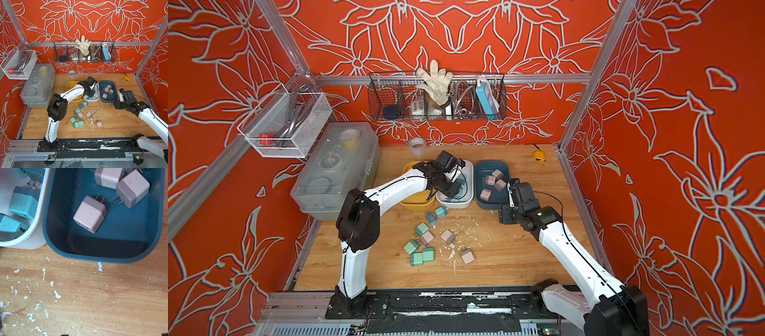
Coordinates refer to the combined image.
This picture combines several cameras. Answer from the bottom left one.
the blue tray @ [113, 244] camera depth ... 9 inches.
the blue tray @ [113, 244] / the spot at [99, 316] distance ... 5 inches.
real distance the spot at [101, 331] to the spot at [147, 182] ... 10 inches.
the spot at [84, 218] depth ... 9 inches.
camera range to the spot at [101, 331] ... 8 inches.
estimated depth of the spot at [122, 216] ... 10 inches.
